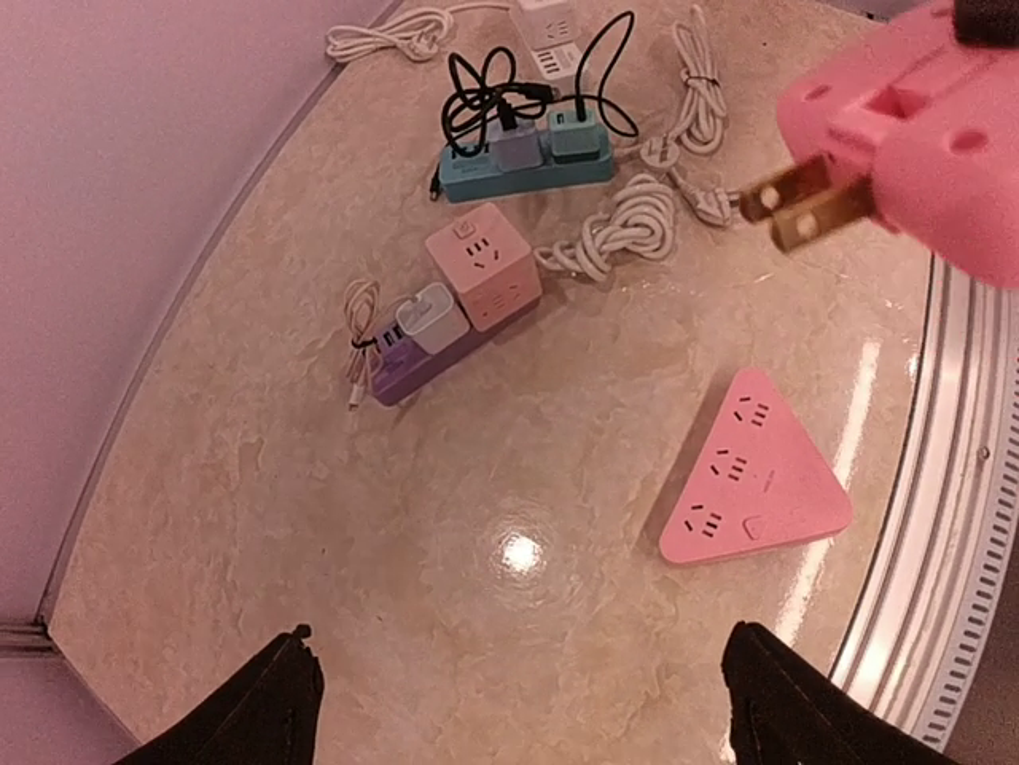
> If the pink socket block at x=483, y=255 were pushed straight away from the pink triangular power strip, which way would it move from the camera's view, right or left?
left
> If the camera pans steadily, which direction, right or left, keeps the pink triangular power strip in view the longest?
right
